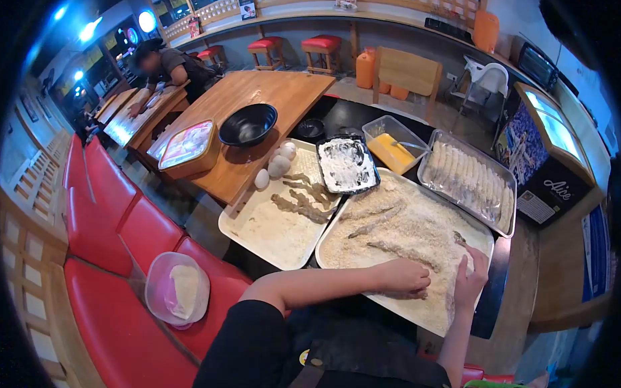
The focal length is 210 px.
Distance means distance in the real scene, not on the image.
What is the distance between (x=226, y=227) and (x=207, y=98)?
0.657m

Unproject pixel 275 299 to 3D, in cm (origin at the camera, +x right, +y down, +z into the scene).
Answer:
(-5.6, 16.5, 29.0)

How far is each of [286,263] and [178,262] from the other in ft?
1.688

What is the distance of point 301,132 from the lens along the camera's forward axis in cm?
62.9

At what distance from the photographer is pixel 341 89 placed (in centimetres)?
208.6

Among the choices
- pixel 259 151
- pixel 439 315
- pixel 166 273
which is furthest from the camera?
pixel 166 273

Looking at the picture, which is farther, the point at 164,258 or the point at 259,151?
the point at 164,258

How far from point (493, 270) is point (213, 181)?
782 mm

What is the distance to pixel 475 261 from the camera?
0.286 m

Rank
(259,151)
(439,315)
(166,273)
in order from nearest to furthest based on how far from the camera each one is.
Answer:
(439,315) → (259,151) → (166,273)

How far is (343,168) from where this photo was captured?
528mm

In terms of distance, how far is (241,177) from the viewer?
0.497 metres

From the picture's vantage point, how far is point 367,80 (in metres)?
1.809

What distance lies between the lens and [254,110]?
547 millimetres

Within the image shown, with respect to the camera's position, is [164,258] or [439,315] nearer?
[439,315]

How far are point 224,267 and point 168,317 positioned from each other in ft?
1.055

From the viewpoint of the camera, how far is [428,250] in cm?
40.3

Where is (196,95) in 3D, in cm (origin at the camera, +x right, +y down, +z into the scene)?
(-79.4, -70.0, 114.8)

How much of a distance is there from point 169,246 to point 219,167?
1.852 feet

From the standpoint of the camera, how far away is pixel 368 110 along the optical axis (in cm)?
72.7

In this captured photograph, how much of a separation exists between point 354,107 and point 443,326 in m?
0.763

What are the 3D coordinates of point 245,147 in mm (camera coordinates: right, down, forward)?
(-178, -130, 536)

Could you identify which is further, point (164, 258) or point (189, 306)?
point (164, 258)
